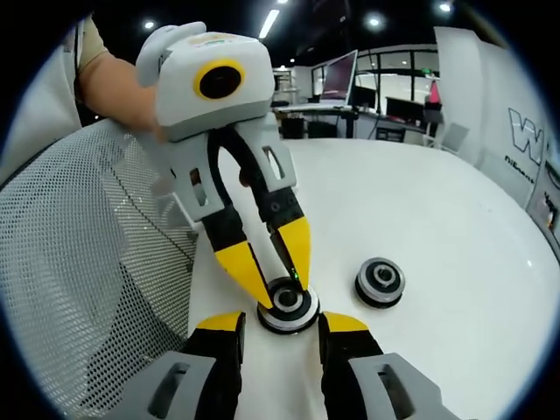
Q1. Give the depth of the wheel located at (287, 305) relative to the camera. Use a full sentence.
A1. In camera coordinates, the wheel located at (287, 305) has a depth of 0.113 m.

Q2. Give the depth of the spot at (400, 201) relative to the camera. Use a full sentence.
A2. In camera coordinates, the spot at (400, 201) has a depth of 0.249 m.

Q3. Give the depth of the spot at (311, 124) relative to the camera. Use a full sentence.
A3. In camera coordinates, the spot at (311, 124) has a depth of 2.435 m.

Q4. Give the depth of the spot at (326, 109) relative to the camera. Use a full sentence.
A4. In camera coordinates, the spot at (326, 109) has a depth of 0.544 m.

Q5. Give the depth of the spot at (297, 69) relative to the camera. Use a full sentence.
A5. In camera coordinates, the spot at (297, 69) has a depth of 3.819 m.

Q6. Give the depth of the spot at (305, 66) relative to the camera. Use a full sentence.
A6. In camera coordinates, the spot at (305, 66) has a depth of 3.741 m.

